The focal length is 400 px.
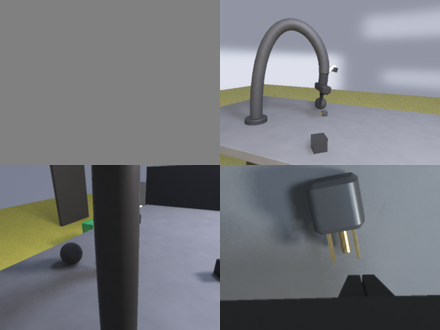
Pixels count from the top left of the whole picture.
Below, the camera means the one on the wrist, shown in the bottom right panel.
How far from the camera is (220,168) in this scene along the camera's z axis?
0.703 ft

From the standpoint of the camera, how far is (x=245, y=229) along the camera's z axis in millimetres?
223

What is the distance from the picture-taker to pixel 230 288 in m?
0.23

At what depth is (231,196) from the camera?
0.22 metres

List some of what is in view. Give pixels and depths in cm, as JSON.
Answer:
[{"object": "plug", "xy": [336, 208], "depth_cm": 19.0}]
